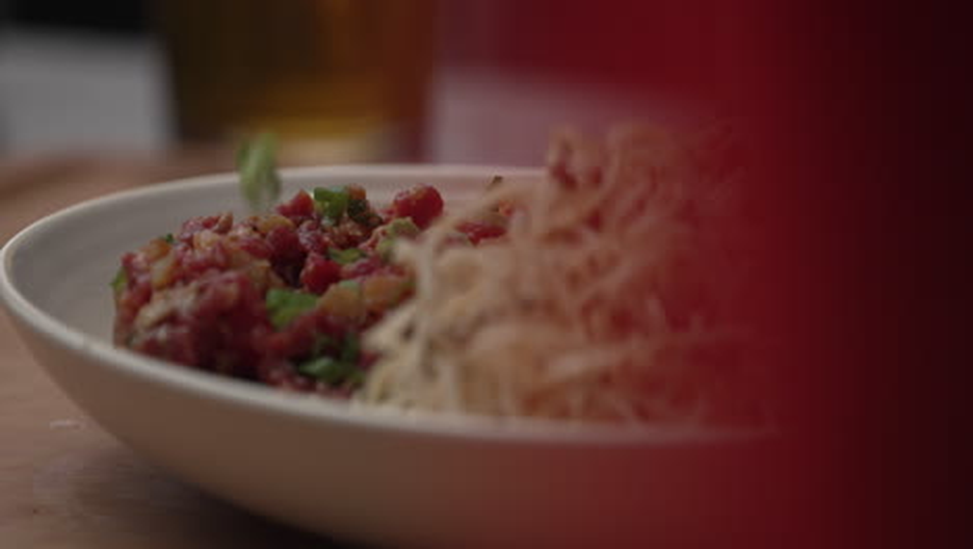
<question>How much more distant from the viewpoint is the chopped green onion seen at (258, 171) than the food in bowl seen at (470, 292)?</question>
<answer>The depth of the chopped green onion seen at (258, 171) minus the depth of the food in bowl seen at (470, 292) comes out to 159 mm.</answer>
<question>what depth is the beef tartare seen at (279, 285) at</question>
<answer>The estimated depth of the beef tartare seen at (279, 285) from the camera is 491 mm.</answer>
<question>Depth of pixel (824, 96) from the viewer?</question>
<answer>The estimated depth of pixel (824, 96) from the camera is 485 mm.</answer>
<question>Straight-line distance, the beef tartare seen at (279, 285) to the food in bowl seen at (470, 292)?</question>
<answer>distance from the beef tartare seen at (279, 285) to the food in bowl seen at (470, 292) is roughly 75 mm</answer>
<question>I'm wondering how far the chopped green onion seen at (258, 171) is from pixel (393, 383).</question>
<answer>A straight line from pixel (393, 383) to the chopped green onion seen at (258, 171) would be 175 mm long.</answer>
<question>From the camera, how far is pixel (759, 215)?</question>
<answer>Measured from the camera, pixel (759, 215) is 451 mm away.</answer>
